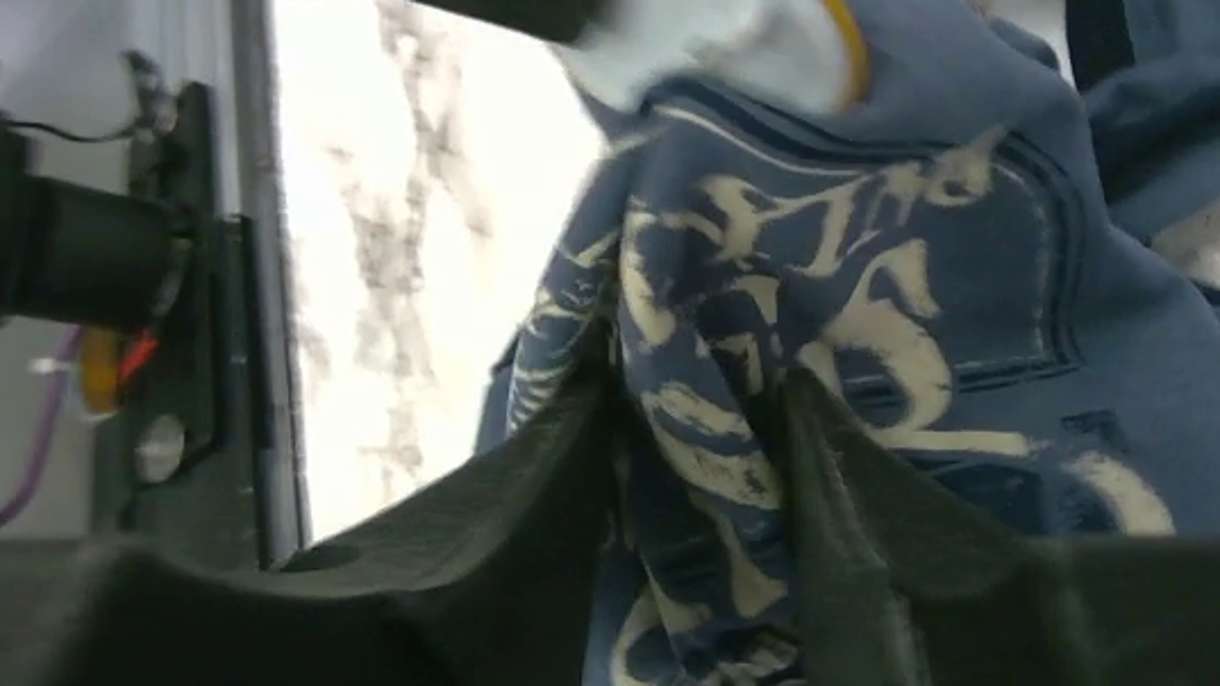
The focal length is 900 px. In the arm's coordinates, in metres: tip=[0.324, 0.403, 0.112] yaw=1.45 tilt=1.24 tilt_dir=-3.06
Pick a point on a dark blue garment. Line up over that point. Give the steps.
Dark blue garment: at (930, 246)
Spot straight below the gripper: (694, 390)
Error right in the picture ≈ 0.043 m
Error up in the picture ≈ 0.016 m
Picture right, in the arm's axes = (cos(yaw), sin(yaw)) = (cos(1.45), sin(1.45)) = (0.121, 0.993)
Picture up, in the arm's axes = (-sin(yaw), cos(yaw)) = (-0.993, 0.121)
Move = error right × picture right + error up × picture up = 0.043 × (0.121, 0.993) + 0.016 × (-0.993, 0.121) = (-0.011, 0.045) m
Goal = tip + move = (0.324, 0.403) + (-0.011, 0.045) = (0.313, 0.448) m
Length of the move = √((-0.011)² + 0.045²) = 0.046 m
Lined up already (within 0.02 m)? 0.046 ≥ 0.02, so no
